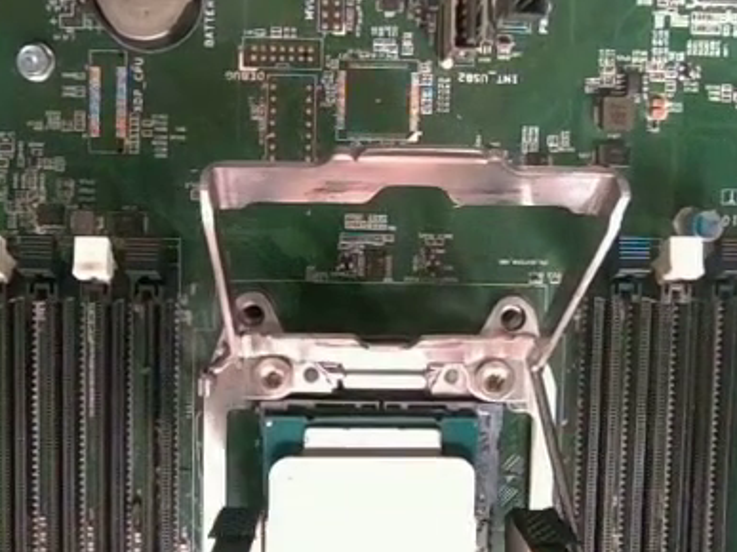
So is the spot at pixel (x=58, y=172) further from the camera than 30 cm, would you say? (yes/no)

no

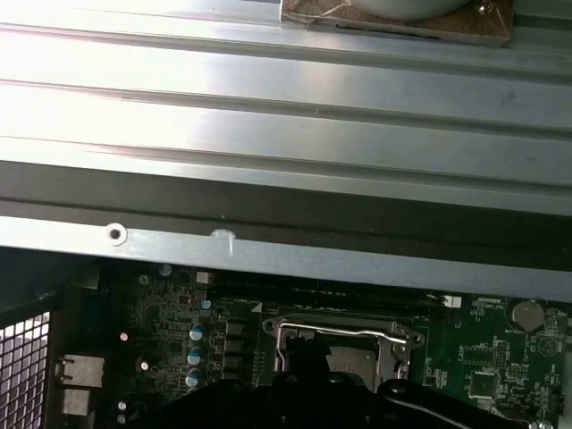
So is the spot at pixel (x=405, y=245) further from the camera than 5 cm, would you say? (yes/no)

yes

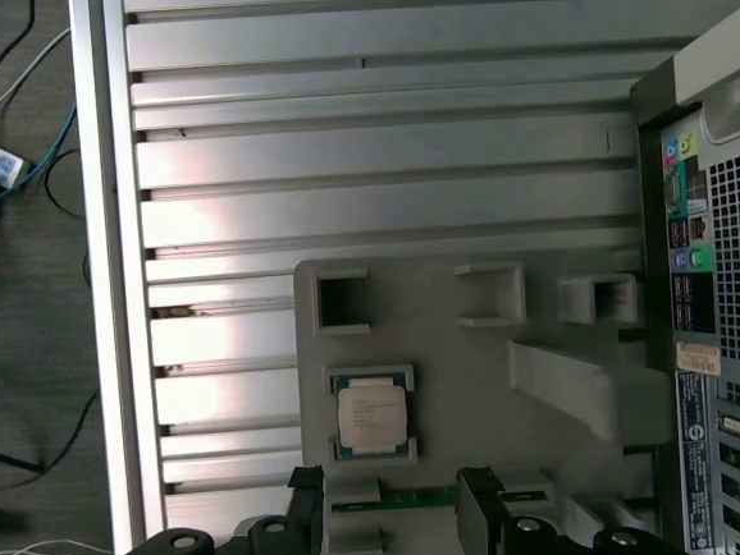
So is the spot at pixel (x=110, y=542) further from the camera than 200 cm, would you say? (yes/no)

no

